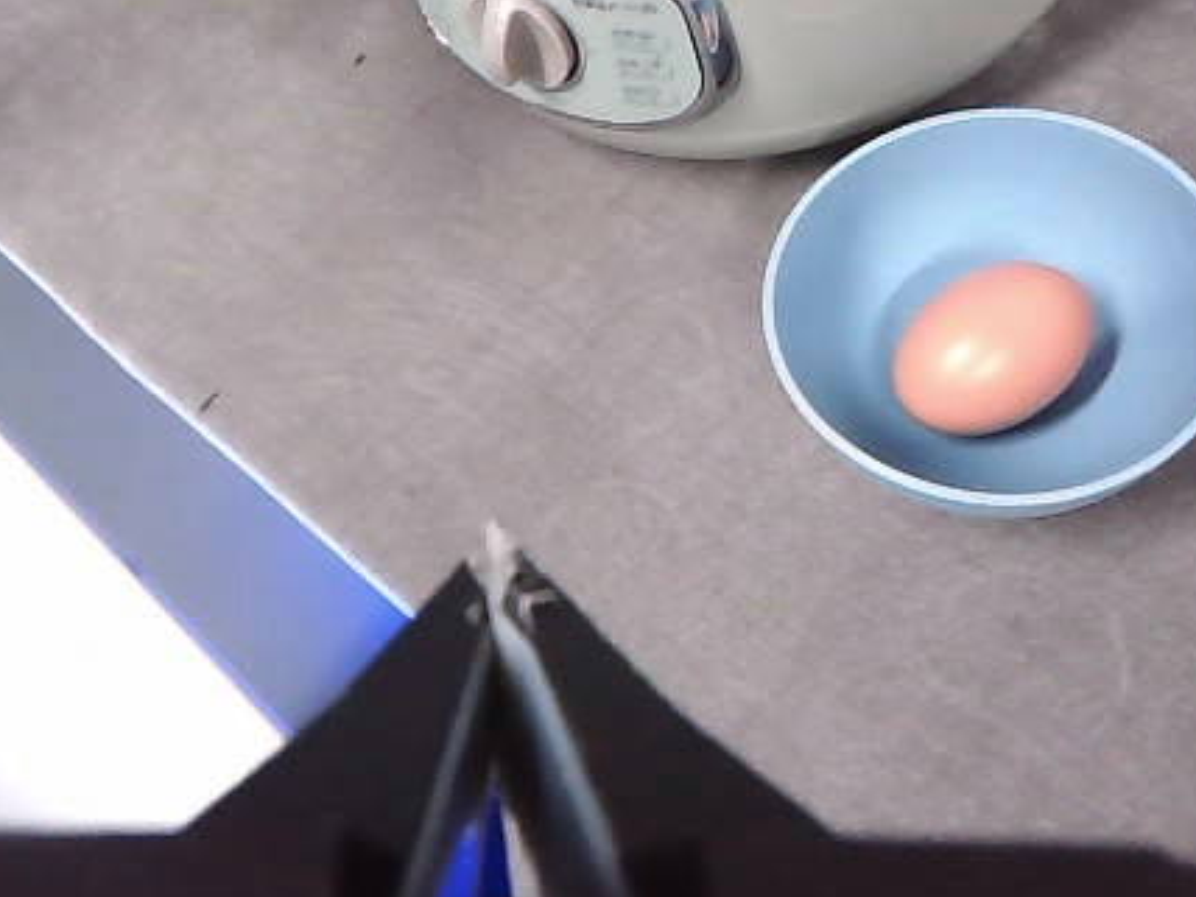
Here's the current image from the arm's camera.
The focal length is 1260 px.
How broad is the egg? Give it in millimeters.
Approx. 56 millimetres
What is the distance between the bowl at x=959, y=194 and the egg at x=996, y=347, measured point to point? Give it in millimeters.
Approx. 52 millimetres
